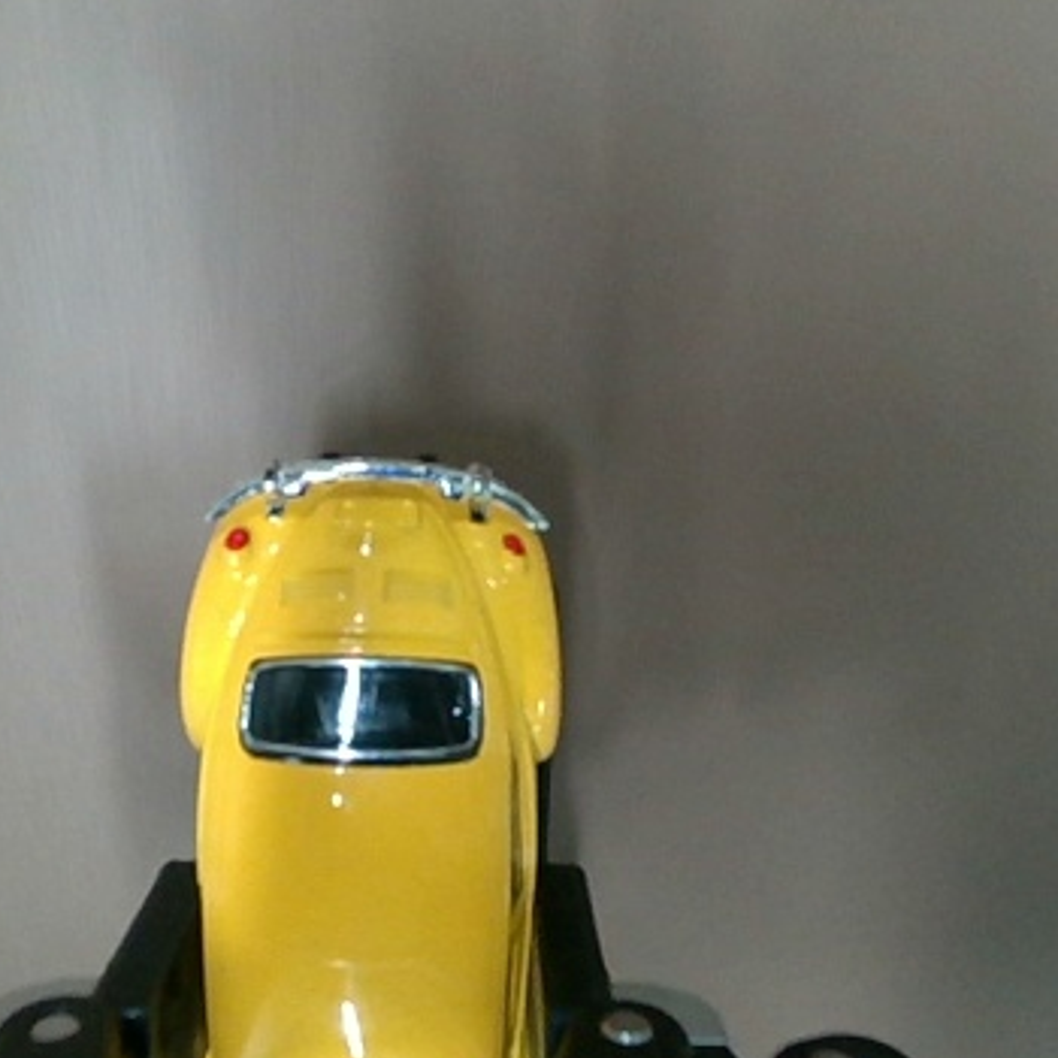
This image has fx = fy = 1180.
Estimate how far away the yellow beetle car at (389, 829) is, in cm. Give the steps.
True span ~ 4.0 cm
Edges: (201, 829), (536, 829)
Span in the image = 536 - 201 = 335 px
Depth = focal length * true span / span in the image = 1180 * 4.0 / 335 = 14.1 cm
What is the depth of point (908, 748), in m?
0.201
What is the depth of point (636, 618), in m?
0.193
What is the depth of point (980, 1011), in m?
0.214
